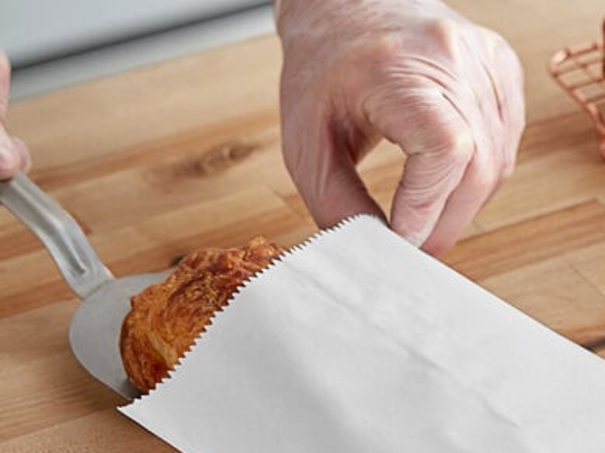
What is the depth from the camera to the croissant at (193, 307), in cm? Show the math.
Opposite edges: (268, 241), (131, 386)
Actual size parallel to the image plane ≈ 8.2 cm
Size in pixels = √((268 - 131)² + (386 - 241)²) = 199 px
Focal length ≈ 2580 px
Distance = focal length × actual size / size in pixels = 2580 × 8.2 / 199 = 106.3 cm
